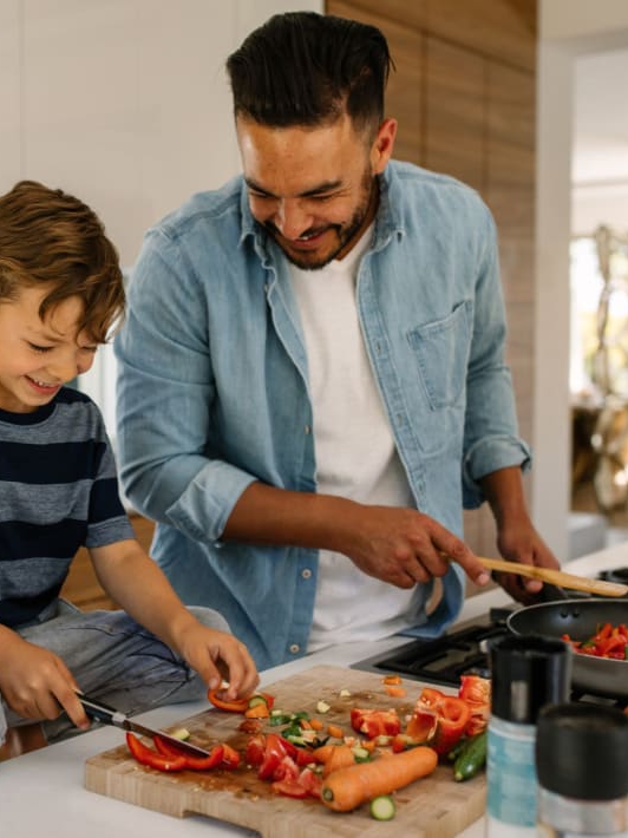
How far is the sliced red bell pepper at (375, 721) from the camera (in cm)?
115.1
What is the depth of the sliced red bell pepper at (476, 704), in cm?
117.9
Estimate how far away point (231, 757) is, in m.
1.07
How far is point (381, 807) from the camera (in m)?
0.95
